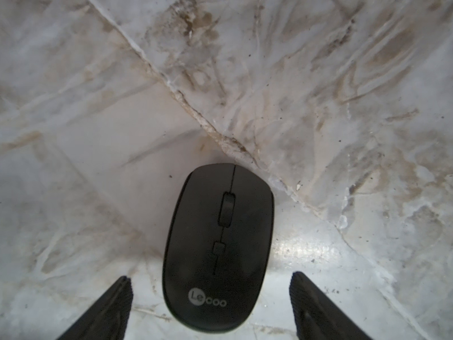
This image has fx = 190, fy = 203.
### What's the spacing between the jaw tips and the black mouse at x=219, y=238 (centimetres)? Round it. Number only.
2

